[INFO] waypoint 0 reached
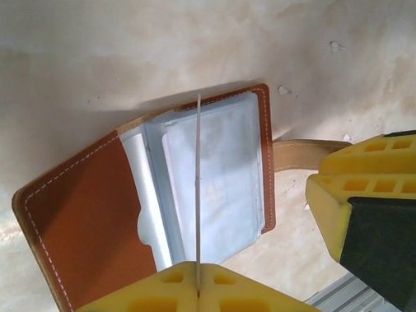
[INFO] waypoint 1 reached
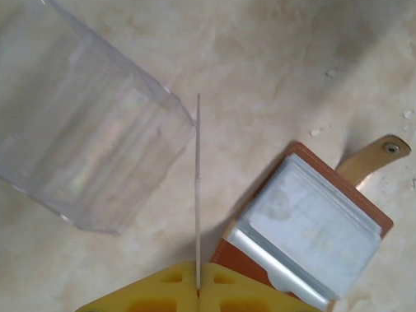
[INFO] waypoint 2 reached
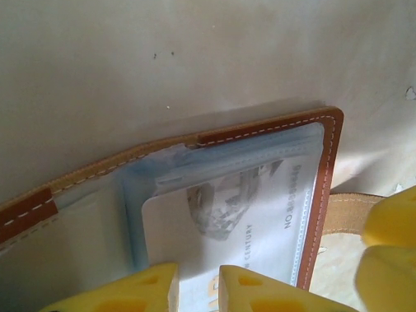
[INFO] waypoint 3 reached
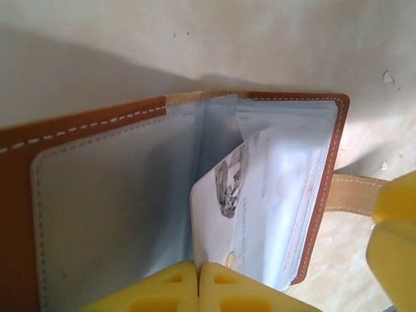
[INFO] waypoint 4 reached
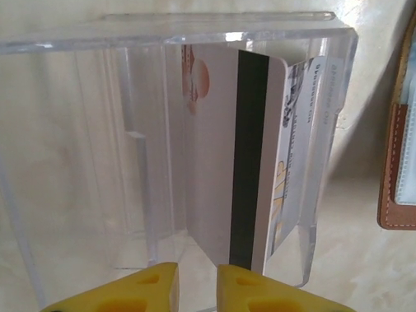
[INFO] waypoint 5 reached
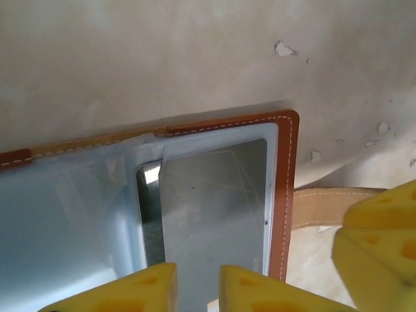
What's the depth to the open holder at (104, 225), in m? 0.106
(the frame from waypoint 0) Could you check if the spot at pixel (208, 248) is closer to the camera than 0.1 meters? nope
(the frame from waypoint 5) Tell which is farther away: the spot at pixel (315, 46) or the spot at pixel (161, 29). spot at pixel (315, 46)
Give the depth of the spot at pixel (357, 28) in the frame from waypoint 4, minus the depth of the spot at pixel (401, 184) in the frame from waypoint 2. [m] -0.034
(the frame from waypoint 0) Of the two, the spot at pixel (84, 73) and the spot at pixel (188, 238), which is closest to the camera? spot at pixel (84, 73)
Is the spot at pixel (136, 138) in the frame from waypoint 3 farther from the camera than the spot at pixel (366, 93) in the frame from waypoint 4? nope
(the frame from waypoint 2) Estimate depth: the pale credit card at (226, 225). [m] 0.096
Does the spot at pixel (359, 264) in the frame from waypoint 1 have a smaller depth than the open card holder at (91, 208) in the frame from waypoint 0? nope
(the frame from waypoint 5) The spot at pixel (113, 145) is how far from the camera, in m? 0.103
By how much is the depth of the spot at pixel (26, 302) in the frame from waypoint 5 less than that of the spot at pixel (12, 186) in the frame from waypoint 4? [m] 0.045
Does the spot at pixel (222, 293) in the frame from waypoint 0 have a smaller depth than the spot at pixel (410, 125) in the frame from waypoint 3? yep
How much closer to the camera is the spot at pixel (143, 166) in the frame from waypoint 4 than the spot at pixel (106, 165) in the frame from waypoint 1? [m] 0.090
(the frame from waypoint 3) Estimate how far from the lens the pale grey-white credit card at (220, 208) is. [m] 0.100
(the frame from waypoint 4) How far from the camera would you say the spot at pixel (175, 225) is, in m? 0.170
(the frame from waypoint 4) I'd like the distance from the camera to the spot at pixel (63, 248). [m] 0.167
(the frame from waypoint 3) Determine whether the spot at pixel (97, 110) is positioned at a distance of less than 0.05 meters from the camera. nope
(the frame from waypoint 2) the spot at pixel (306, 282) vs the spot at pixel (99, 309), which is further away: spot at pixel (306, 282)
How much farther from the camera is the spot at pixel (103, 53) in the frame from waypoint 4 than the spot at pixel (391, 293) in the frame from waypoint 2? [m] 0.052
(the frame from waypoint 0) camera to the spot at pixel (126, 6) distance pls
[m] 0.144
